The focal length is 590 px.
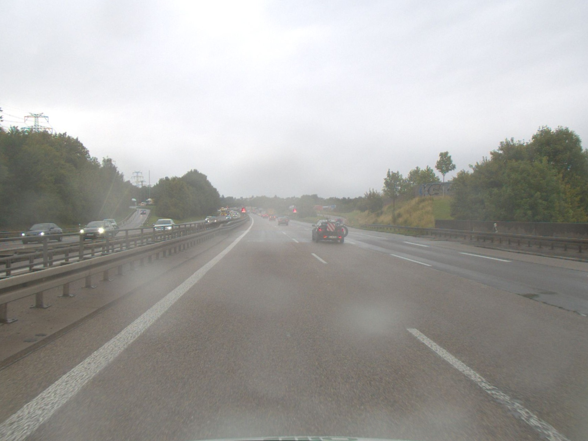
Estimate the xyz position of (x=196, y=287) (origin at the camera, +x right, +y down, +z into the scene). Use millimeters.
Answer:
(-2163, 1417, 13049)

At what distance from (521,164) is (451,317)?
41816mm

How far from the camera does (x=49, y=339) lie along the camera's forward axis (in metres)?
7.28

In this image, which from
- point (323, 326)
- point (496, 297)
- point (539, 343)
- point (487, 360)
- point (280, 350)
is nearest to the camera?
point (487, 360)

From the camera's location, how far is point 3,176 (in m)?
56.5

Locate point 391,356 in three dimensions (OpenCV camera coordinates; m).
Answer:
(1.10, 1.47, 6.78)

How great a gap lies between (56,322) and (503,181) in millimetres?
47737

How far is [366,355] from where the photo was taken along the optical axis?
676cm

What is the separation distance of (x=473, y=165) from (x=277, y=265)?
121ft

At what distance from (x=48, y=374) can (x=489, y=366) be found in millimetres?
4565

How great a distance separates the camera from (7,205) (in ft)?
212

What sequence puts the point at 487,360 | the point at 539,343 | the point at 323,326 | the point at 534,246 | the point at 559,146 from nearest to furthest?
the point at 487,360 → the point at 539,343 → the point at 323,326 → the point at 534,246 → the point at 559,146

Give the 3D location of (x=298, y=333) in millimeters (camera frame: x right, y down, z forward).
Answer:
(57, 1467, 8067)

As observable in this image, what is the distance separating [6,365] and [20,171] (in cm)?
6698

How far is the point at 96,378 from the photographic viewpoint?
5760 millimetres

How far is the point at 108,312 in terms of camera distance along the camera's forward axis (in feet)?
31.4

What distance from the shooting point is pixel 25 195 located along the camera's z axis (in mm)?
66345

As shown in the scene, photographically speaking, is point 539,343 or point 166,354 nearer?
point 166,354

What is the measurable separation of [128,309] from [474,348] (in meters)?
5.67

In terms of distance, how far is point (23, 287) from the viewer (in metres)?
8.03

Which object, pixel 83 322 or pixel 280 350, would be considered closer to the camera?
pixel 280 350

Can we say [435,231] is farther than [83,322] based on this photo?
Yes

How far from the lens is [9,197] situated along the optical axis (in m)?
64.0
